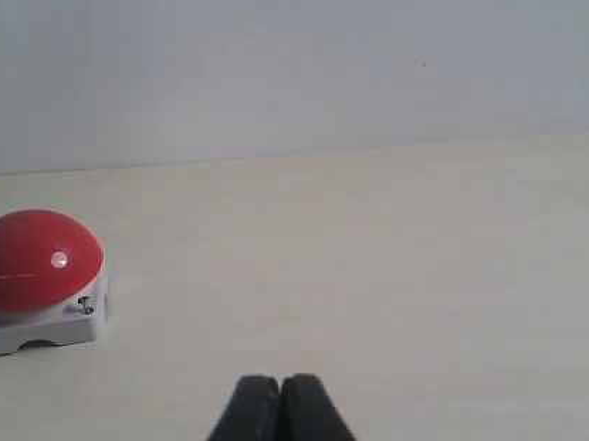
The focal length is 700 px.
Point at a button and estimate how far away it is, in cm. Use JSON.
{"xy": [31, 264], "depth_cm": 43.6}
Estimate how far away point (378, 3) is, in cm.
60.6
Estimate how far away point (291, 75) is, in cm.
64.5
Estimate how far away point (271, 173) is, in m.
0.649
